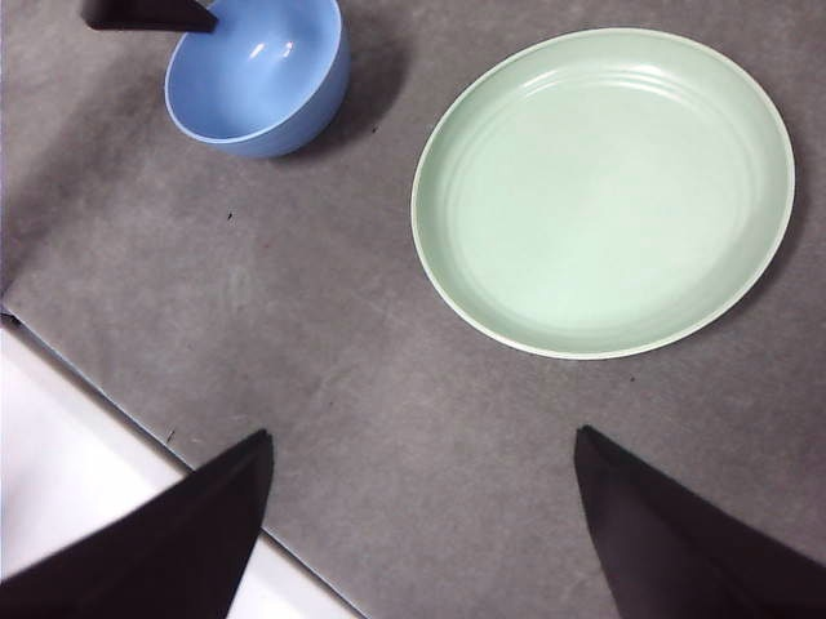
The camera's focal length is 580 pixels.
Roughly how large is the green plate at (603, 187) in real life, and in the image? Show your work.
Physical size ≈ 19.9 cm
Edge pixels: (413, 193), (793, 193)
Size in pixels = 793 - 413 = 380 px
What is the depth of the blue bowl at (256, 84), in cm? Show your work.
Physical size ≈ 12.9 cm
Edge pixels: (167, 78), (347, 78)
Size in pixels = 347 - 167 = 180 px
Distance from the camera = focal length · physical size / size in pixels = 580 · 12.9 / 180 = 41.6 cm
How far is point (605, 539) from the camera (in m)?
0.106
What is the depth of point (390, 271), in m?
0.370
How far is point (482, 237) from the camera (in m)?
0.353
